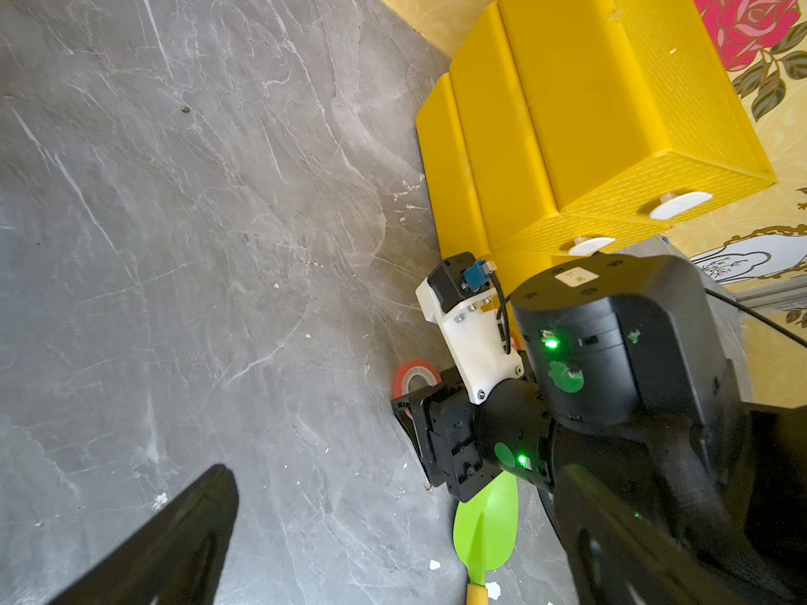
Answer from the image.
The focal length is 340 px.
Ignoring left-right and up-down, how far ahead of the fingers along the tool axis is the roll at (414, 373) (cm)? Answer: 20.2cm.
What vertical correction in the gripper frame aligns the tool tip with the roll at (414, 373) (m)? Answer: Down by 0.128m.
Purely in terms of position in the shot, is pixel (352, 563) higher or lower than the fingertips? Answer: Lower.
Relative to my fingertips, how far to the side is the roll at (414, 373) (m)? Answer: Right by 0.024m.
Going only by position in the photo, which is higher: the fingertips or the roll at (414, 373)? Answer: The roll at (414, 373).
